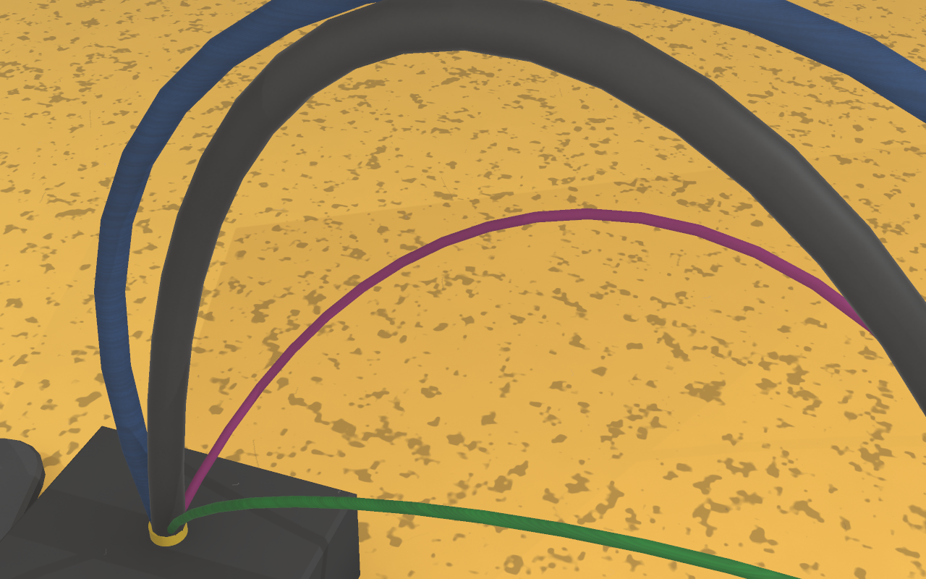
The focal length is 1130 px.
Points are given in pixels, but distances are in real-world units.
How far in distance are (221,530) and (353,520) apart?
5.5 cm

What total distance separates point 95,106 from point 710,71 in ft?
1.62

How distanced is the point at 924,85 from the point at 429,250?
19.3 cm

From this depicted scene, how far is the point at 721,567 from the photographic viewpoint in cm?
26.2

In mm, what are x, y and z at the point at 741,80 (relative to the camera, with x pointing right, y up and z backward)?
(228, 171, -924)

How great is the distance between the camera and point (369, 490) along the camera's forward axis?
53.9 cm

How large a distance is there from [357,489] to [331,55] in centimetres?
31.5

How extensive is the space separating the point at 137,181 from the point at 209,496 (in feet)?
0.50

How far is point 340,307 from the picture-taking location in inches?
17.20

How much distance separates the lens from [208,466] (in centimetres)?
44.9

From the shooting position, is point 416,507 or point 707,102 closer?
point 707,102

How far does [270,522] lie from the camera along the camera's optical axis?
449mm

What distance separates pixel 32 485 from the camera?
524mm

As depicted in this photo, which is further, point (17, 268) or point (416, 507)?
point (17, 268)

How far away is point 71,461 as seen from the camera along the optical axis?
47.4 cm

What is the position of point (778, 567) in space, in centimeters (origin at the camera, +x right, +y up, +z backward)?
(14.1, -12.5, -50.7)

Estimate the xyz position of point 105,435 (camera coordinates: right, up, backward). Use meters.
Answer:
(-0.155, -0.063, -0.488)

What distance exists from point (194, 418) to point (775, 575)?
379 mm

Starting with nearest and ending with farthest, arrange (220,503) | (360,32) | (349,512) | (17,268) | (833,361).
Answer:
(360,32)
(220,503)
(349,512)
(833,361)
(17,268)

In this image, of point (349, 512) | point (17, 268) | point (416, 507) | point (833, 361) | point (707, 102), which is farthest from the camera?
point (17, 268)

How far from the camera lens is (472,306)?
0.66 metres

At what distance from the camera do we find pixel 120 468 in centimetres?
47.2

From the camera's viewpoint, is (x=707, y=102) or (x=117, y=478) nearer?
(x=707, y=102)
